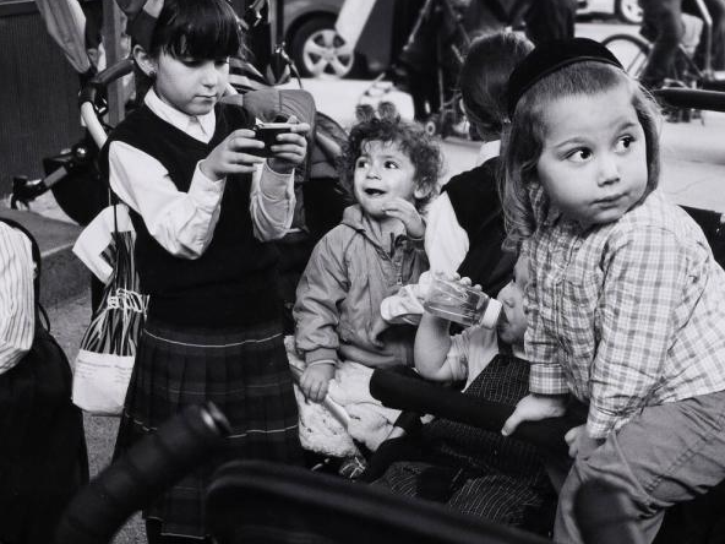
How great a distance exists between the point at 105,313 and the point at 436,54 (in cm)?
697

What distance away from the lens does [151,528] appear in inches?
121

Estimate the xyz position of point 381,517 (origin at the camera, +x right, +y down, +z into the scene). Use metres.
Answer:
(0.02, 0.26, 1.38)

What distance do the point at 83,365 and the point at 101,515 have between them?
1754 mm

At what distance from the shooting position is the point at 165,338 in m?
2.89

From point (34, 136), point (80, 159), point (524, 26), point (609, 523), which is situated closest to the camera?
point (609, 523)

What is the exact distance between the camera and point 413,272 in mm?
3272

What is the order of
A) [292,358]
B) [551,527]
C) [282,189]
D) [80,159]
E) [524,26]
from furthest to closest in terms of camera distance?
[524,26] → [80,159] → [292,358] → [282,189] → [551,527]

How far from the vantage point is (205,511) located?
5.05ft

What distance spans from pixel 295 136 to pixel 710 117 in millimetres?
8954

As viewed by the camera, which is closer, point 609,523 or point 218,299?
point 609,523

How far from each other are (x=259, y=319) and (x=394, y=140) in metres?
0.65

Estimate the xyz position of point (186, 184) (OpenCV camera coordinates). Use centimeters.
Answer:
(-38, -19, 281)

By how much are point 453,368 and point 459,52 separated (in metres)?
7.07

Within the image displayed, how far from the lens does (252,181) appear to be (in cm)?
283

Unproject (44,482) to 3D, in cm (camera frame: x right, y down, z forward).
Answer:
(-72, 48, 297)

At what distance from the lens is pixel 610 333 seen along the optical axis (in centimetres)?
215

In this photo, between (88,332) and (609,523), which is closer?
(609,523)

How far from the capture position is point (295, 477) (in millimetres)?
1448

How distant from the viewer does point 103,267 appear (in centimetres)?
318

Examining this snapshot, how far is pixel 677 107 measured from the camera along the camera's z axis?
115 inches

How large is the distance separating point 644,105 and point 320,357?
1.18m
